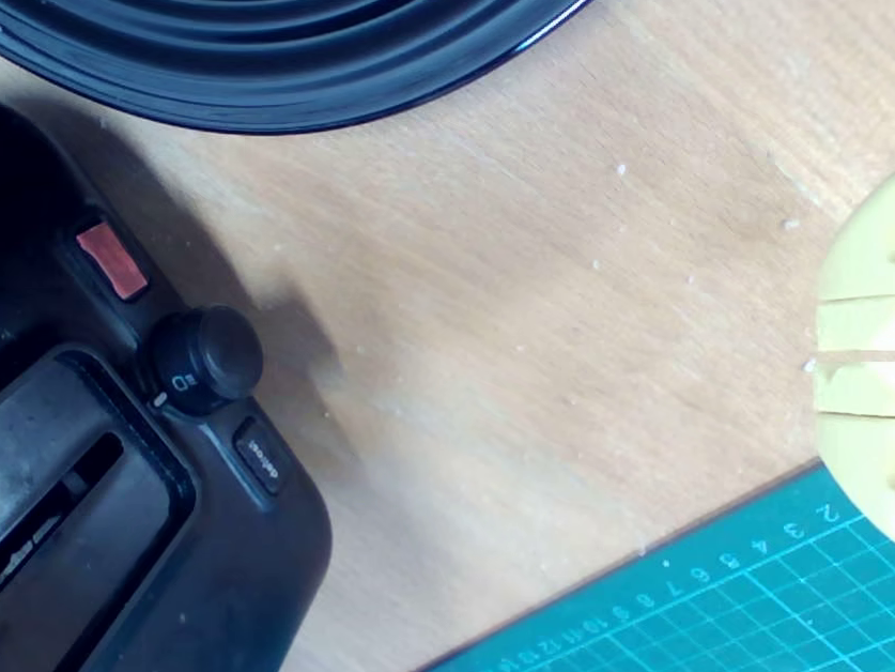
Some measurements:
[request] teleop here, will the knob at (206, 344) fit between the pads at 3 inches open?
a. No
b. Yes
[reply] b.
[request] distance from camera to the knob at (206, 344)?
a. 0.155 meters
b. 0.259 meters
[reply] b.
